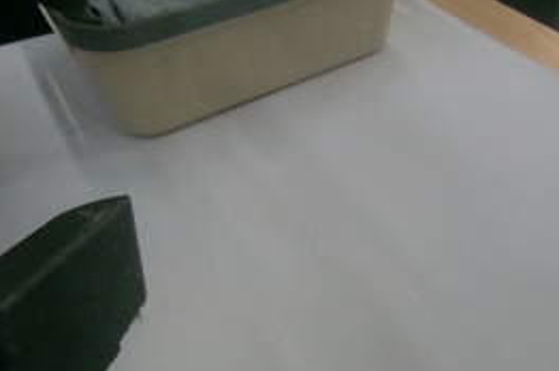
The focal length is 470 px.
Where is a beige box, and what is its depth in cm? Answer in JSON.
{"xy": [176, 67], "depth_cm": 30.6}
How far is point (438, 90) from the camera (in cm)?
38.6
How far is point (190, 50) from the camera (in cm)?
30.4
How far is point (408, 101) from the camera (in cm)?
37.7
